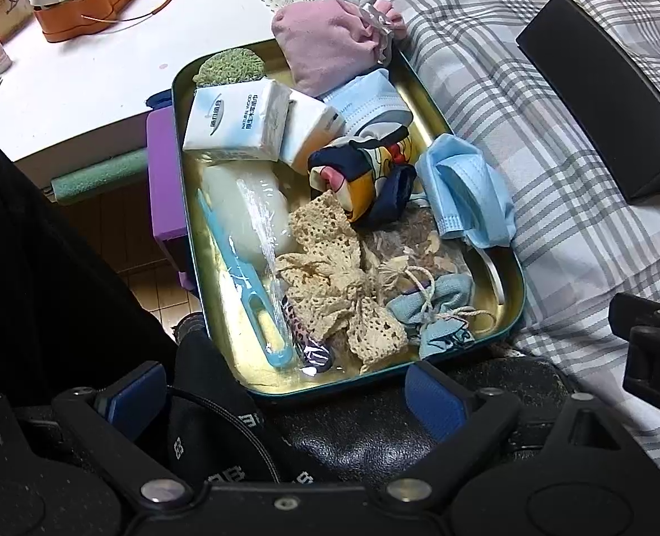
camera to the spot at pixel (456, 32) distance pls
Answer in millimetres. Estimated at 298 mm.
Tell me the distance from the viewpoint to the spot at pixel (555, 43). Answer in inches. The spot at pixel (555, 43) sits about 10 in away.
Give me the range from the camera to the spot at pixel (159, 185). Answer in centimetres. About 30 cm from the camera.
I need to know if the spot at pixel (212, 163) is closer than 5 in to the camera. No.
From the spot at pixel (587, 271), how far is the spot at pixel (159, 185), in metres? approx 0.31 m
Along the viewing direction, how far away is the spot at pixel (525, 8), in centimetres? Close to 31 cm.
